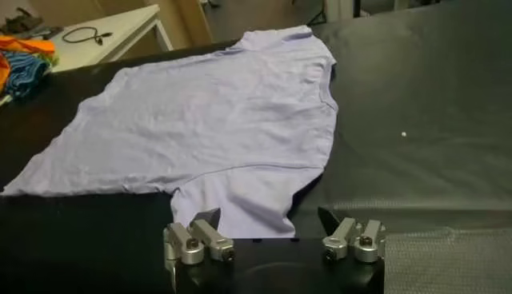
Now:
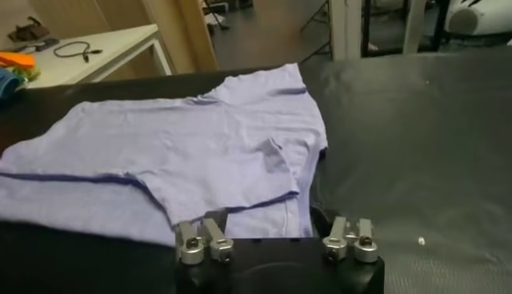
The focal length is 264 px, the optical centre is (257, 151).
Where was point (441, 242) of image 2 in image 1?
[420, 135]
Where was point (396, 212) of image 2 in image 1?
[389, 122]
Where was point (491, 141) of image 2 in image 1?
[459, 69]
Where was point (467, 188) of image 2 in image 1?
[440, 101]
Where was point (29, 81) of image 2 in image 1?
[52, 65]
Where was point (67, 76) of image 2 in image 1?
[86, 58]
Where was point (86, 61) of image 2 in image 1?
[100, 44]
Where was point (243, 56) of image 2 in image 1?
[237, 33]
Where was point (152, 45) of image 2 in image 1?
[155, 26]
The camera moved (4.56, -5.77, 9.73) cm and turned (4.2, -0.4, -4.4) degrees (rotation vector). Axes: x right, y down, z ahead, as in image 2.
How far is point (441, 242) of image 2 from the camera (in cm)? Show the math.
Same point in image 1: (420, 135)
Lens distortion: small
Corrected for the turn = (420, 135) rotated by (-4.2, 0.4, 4.4) degrees = (423, 167)
Parallax in y = 167 − 242 = -75 px
Pixels from centre = 167 − 151 = 16 px
Depth = (focal length × move down − pixels from centre × move ahead) / parallax = (264 × (-5.77) − 16 × 9.73) / (-75) = (-1523.28 − 155.68) / (-75) = -1678.96 / (-75) = 22.4 cm
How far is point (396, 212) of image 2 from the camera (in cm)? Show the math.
Same point in image 1: (389, 122)
Lens distortion: small
Corrected for the turn = (389, 122) rotated by (-4.2, 0.4, 4.4) degrees = (392, 152)
Parallax in y = 152 − 212 = -60 px
Pixels from centre = 152 − 151 = 1 px
Depth = (focal length × move down − pixels from centre × move ahead) / parallax = (264 × (-5.77) − 1 × 9.73) / (-60) = (-1523.28 − 9.73) / (-60) = -1533.01 / (-60) = 25.6 cm
